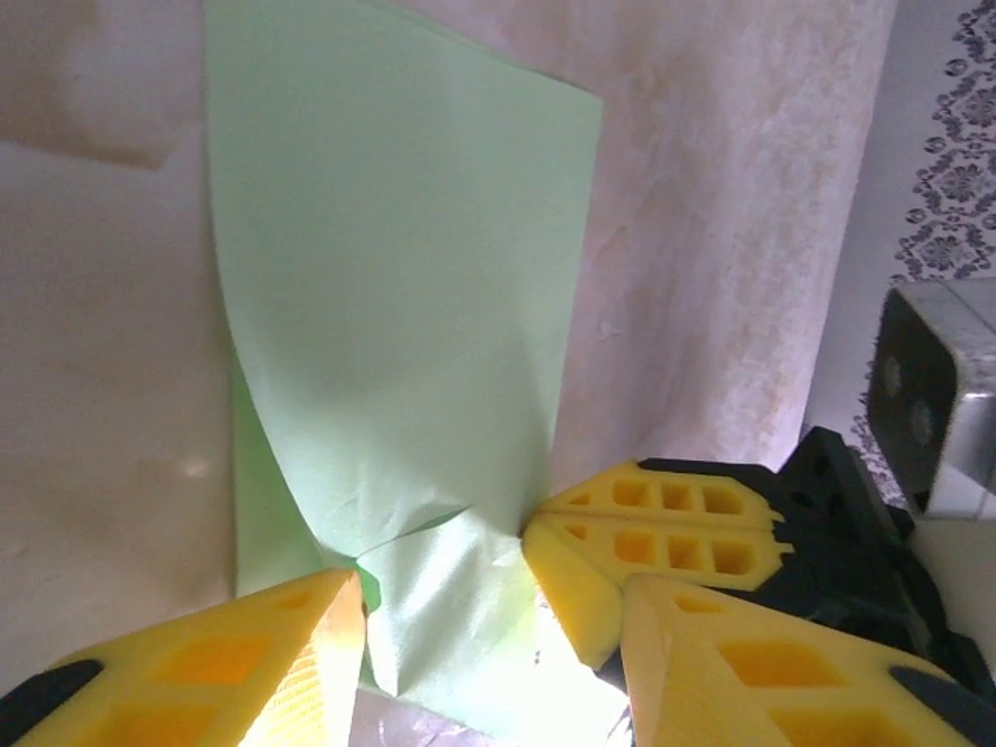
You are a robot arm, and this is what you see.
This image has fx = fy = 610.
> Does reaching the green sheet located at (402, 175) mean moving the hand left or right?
left
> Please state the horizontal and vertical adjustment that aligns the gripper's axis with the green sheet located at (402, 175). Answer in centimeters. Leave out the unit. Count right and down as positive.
[-1.6, -5.7]
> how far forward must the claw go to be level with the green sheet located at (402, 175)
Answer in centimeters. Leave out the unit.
4.1
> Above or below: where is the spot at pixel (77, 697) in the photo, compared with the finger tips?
below
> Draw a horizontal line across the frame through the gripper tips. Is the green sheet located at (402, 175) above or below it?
above
